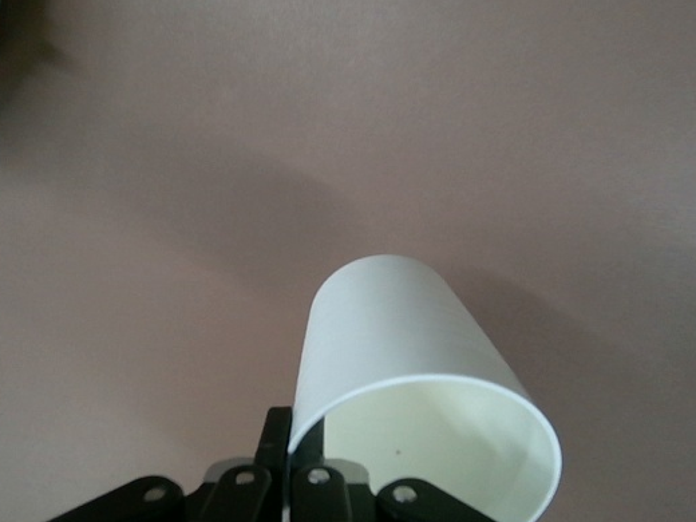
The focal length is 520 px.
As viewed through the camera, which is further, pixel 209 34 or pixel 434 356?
pixel 209 34

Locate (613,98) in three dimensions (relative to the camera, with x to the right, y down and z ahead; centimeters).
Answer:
(13.8, -8.5, 27.4)

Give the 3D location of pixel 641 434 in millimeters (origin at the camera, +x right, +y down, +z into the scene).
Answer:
(175, 103, 314)

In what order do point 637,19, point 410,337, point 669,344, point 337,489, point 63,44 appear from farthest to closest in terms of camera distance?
point 63,44 > point 669,344 > point 637,19 > point 410,337 > point 337,489

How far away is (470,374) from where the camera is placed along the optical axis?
0.120 meters

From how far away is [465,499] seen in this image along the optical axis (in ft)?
0.505

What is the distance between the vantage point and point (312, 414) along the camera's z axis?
0.126 m

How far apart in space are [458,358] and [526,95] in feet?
0.667

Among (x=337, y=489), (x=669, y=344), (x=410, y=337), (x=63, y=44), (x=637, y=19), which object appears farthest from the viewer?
(x=63, y=44)

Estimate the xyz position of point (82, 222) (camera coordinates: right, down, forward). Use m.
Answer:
(-0.189, -0.027, 0.359)

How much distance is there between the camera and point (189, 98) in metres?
0.321

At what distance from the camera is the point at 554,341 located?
311 mm

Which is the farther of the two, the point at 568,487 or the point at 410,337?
the point at 568,487

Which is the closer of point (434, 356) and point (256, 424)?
point (434, 356)

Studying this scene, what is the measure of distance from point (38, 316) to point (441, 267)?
0.306 metres

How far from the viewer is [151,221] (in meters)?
0.347

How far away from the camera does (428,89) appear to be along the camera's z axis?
291mm

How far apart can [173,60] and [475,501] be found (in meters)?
0.294

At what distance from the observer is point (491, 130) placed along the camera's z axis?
290mm

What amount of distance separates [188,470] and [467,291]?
25.4 centimetres

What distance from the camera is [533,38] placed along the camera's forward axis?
27.4cm

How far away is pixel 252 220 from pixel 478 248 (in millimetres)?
141

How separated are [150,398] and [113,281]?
0.093m
